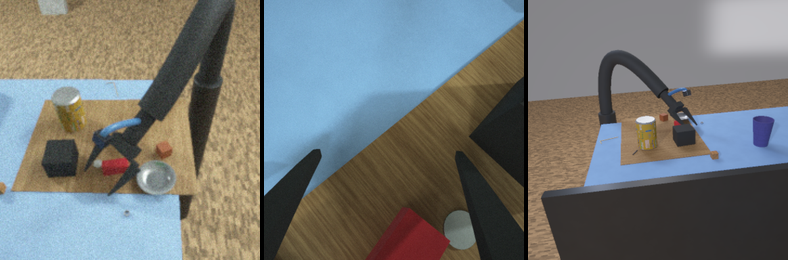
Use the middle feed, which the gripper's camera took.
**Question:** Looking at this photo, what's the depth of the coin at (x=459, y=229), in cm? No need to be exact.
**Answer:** 14cm

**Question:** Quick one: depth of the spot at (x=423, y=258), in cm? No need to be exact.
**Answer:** 11cm

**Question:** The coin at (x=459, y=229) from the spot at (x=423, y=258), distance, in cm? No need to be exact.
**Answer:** 4cm

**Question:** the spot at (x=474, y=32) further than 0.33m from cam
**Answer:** nope

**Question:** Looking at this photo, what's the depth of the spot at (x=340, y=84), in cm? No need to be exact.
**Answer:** 16cm

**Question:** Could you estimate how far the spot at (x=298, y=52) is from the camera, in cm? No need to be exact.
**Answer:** 17cm

